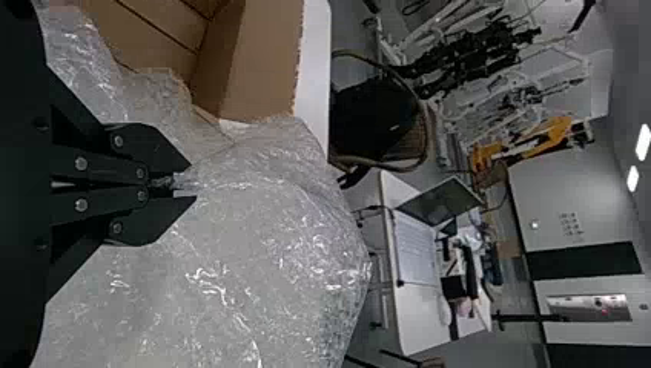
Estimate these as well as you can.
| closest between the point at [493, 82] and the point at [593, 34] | The point at [493, 82] |
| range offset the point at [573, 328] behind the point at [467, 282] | 6.28 m |
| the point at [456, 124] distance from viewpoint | 5.11 m |
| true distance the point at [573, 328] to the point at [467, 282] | 8.58 m |
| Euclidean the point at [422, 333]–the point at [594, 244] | 9.17 m |
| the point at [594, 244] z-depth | 7.93 m |
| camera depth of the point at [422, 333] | 1.10 m |
